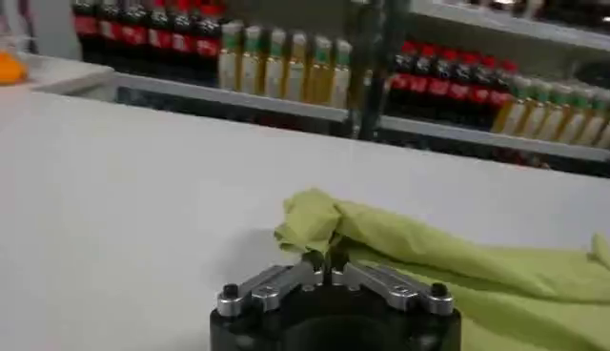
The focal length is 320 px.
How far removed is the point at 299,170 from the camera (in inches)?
16.19

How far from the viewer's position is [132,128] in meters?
0.439

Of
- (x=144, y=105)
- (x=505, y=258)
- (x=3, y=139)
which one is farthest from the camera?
(x=144, y=105)

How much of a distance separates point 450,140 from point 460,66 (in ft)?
1.214

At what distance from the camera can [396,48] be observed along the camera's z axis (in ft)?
2.864

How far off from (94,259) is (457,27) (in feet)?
4.587

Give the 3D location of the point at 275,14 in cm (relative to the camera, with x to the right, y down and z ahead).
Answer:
(-11.4, -62.3, 118.6)

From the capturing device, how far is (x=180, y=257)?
0.780 feet

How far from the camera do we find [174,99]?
46.87 inches

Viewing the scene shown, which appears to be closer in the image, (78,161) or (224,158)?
(78,161)

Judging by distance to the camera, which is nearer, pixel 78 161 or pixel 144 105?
pixel 78 161

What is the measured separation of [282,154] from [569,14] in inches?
44.57

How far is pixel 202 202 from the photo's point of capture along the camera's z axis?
0.307m

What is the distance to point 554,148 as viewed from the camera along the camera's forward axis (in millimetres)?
1109

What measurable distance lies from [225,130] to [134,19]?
2.247 ft

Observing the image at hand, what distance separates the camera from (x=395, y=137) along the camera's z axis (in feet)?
4.166

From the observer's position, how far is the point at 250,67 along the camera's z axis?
975 millimetres

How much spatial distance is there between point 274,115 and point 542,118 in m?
0.944

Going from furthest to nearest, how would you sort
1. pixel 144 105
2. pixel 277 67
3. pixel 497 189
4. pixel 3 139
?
pixel 144 105 → pixel 277 67 → pixel 497 189 → pixel 3 139

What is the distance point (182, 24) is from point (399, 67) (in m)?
0.679

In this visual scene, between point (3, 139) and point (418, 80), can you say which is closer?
point (3, 139)

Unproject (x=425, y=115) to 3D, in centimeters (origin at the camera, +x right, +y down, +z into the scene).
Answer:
(41.0, -21.8, 107.5)

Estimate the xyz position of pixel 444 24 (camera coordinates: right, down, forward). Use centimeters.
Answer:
(53.5, -59.9, 120.6)
